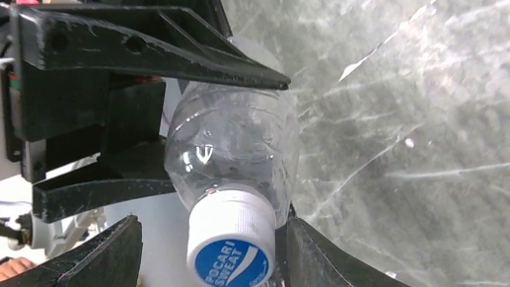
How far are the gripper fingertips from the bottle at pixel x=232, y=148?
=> Measured at the fingertips, my distance to the bottle is 1.2 inches.
